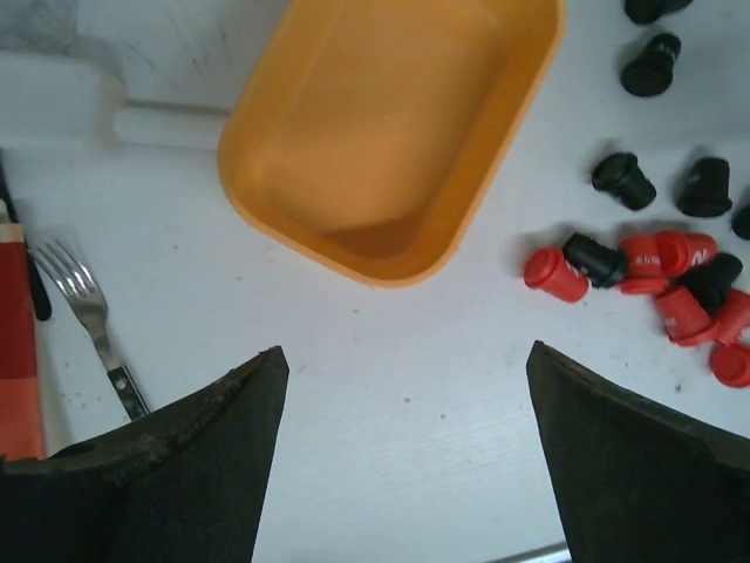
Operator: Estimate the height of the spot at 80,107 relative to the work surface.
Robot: around 1.6 inches
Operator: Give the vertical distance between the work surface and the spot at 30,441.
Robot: around 1.1 inches
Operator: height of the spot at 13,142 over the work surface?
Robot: around 1.5 inches
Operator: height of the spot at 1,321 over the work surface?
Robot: around 0.9 inches
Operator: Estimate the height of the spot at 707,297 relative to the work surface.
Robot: around 1.0 inches
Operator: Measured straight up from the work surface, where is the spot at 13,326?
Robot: around 0.9 inches
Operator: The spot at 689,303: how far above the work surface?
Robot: around 1.0 inches
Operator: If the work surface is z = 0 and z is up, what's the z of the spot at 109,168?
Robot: around 0.0 inches
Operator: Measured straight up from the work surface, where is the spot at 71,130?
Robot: around 1.6 inches
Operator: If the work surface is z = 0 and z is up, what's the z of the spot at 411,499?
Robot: around 0.0 inches
